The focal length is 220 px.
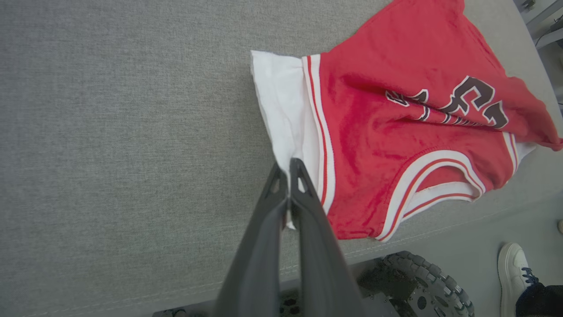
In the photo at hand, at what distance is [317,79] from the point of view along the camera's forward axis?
0.621 ft

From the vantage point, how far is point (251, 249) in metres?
0.060

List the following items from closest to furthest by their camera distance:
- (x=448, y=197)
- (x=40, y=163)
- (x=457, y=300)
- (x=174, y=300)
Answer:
(x=40, y=163) → (x=174, y=300) → (x=448, y=197) → (x=457, y=300)

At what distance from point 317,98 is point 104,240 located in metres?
0.193

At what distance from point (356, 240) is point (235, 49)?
0.689ft

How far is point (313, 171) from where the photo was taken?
173 mm

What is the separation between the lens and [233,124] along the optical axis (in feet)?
0.566

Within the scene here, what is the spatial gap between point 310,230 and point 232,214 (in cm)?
11.5

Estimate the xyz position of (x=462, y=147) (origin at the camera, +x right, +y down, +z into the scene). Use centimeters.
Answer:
(21.1, -0.5, 24.1)

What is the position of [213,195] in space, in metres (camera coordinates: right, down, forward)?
(-0.052, 0.034, 0.165)

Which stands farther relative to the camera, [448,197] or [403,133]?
[448,197]

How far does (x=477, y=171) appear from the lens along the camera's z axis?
0.829ft

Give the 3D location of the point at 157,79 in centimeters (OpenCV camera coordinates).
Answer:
(-9.2, -5.5, 16.0)

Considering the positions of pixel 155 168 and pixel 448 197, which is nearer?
pixel 155 168

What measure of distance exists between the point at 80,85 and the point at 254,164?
135 millimetres

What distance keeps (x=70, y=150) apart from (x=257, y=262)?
16.1 cm

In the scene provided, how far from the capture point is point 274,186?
0.294ft

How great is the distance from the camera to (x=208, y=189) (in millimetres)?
164

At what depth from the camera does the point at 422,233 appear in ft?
0.800

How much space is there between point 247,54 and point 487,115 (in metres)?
0.277

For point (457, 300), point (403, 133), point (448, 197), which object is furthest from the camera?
point (457, 300)

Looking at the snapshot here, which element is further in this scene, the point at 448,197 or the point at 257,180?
the point at 448,197

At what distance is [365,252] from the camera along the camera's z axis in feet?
0.732
